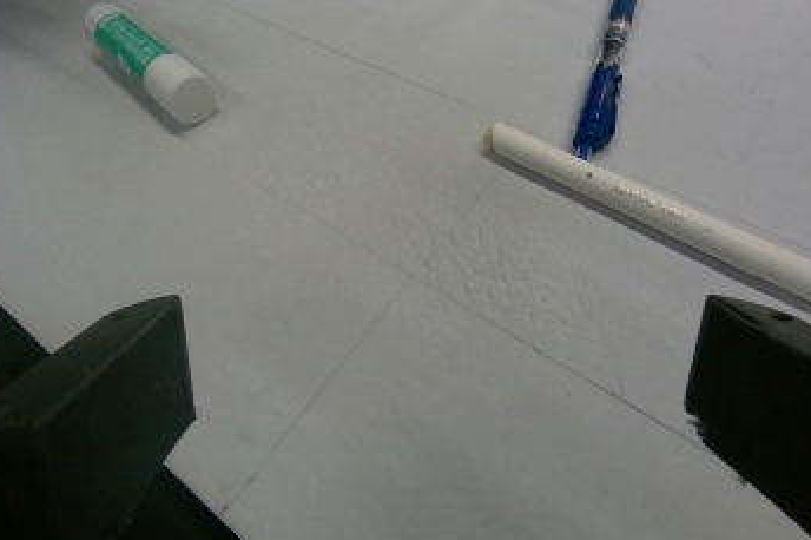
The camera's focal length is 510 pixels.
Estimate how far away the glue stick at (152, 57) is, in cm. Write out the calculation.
Actual size ≈ 2.1 cm
Opposite edges: (136, 77), (164, 45)
Size in the image = √((164 − 136)² + (77 − 45)²) = 43 px
Distance from the camera = focal length × actual size ÷ size in the image = 510 × 2.1 ÷ 43 = 24.9 cm
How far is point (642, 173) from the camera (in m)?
0.219
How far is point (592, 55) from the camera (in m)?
0.257
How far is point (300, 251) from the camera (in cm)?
21.6
